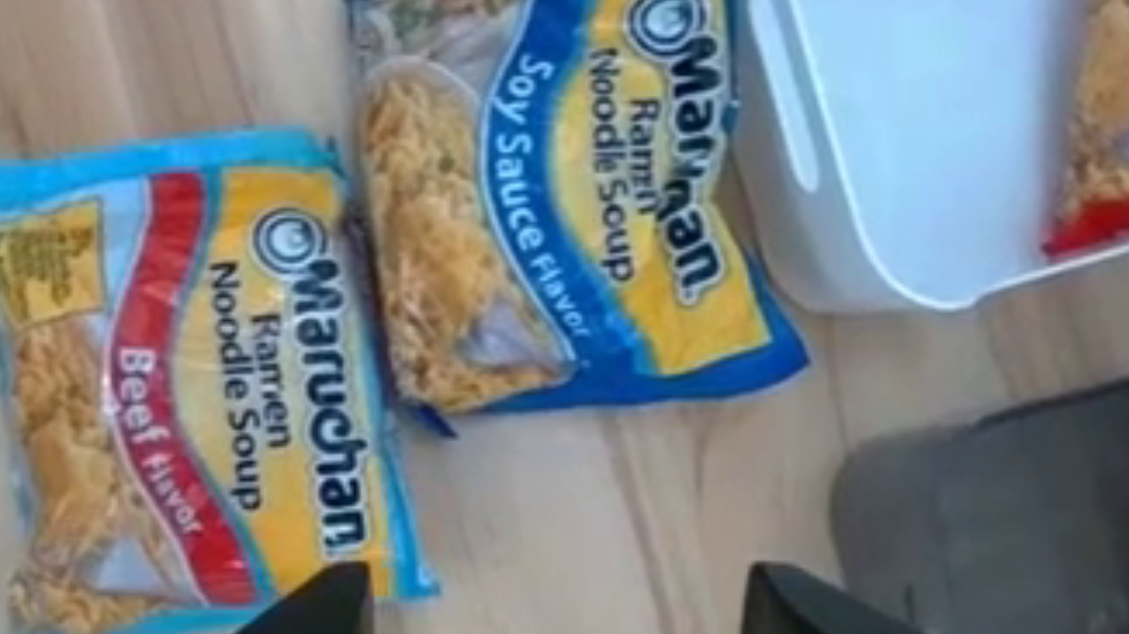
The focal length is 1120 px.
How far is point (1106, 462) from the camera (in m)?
0.361
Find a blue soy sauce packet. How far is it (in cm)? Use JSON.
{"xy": [545, 174], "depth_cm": 30.0}
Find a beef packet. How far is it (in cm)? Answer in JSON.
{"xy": [167, 386], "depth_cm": 30.1}
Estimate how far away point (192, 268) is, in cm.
30.8
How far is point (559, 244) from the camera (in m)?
0.297
